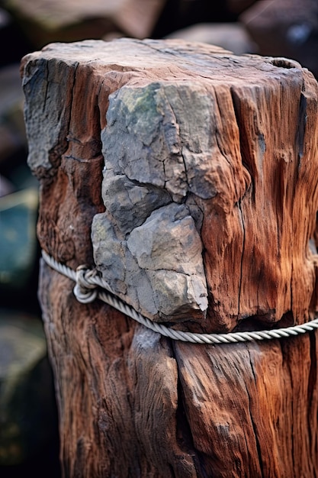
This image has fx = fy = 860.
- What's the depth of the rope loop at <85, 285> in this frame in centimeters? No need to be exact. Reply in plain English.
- 93 cm or so.
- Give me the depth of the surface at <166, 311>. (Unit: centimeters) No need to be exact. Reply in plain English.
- The depth is 83 cm.
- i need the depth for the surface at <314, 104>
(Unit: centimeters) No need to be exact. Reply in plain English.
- Roughly 85 cm.
